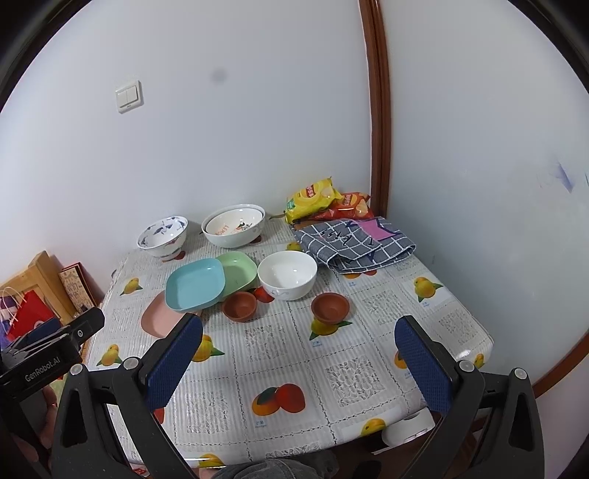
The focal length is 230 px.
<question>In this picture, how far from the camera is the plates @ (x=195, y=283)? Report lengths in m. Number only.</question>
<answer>0.474</answer>
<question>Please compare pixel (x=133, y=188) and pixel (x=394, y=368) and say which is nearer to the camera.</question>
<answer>pixel (x=394, y=368)</answer>
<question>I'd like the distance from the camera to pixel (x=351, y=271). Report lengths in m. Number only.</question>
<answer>0.505</answer>
